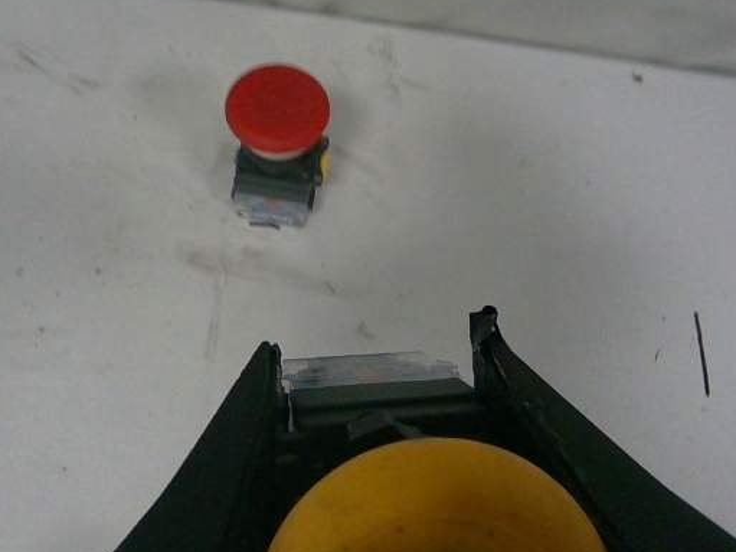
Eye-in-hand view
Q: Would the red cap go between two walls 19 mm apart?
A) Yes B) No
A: B
